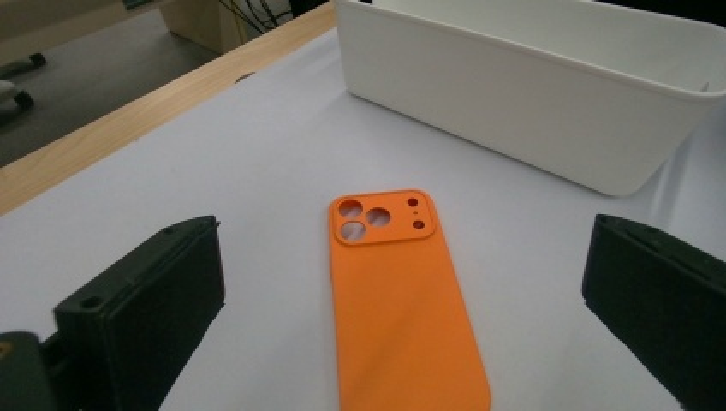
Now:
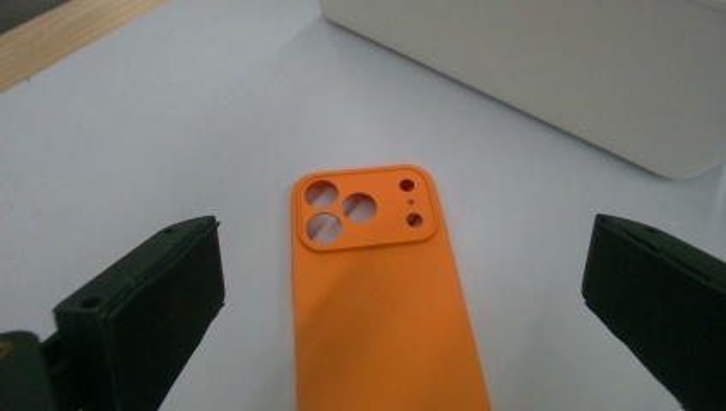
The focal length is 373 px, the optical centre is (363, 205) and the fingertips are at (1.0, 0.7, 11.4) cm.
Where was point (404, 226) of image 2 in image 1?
[411, 229]
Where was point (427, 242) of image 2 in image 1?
[428, 239]
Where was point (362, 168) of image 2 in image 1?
[379, 192]
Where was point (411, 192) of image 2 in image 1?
[416, 206]
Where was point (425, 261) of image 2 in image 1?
[427, 252]
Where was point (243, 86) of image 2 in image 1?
[290, 141]
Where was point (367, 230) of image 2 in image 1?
[384, 231]
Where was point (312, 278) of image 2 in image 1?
[345, 264]
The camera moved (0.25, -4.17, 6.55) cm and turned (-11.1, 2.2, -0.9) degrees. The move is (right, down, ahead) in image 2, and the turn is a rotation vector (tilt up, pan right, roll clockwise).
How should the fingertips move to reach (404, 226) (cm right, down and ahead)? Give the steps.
In image 1: (411, 229)
Lens distortion: small
Corrected for the turn = (411, 229) rotated by (11.1, -2.2, 0.9) degrees = (397, 157)
Shift in y = 157 - 226 = -69 px
Pixels from centre = 157 - 205 = -48 px
Depth = (focal length * move down - pixels from centre * move ahead) / shift = (373 * (-4.17) - (-48) * 6.55) / (-69) = (-1555.41 - (-314.4)) / (-69) = -1241.01 / (-69) = 18.0 cm
Right of the camera = (x - centre x) * depth / focal length = (404 - 363) * 18.0 / 373 = 2.0 cm
Down from the camera = (y - centre y) * depth / focal length = (226 - 205) * 18.0 / 373 = 1.0 cm
Offset = (right, down, depth) - fingertips = (2.0, 1.0, 18.0) - (1.0, 0.7, 11.4) = (1.0, 0.3, 6.6) cm
If I closed now, would that point be between the fingertips? no
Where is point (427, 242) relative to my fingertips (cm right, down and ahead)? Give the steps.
In image 1: (428, 239)
Lens distortion: small
Corrected for the turn = (428, 239) rotated by (11.1, -2.2, 0.9) degrees = (413, 167)
Shift in y = 167 - 242 = -75 px
Pixels from centre = 167 - 205 = -38 px
Depth = (focal length * move down - pixels from centre * move ahead) / shift = (373 * (-4.17) - (-38) * 6.55) / (-75) = (-1555.41 - (-248.9)) / (-75) = -1306.51 / (-75) = 17.4 cm
Right of the camera = (x - centre x) * depth / focal length = (427 - 363) * 17.4 / 373 = 3.0 cm
Down from the camera = (y - centre y) * depth / focal length = (242 - 205) * 17.4 / 373 = 1.7 cm
Offset = (right, down, depth) - fingertips = (3.0, 1.7, 17.4) - (1.0, 0.7, 11.4) = (2.0, 1.0, 6.0) cm
If I closed now, would that point be between the fingertips? no
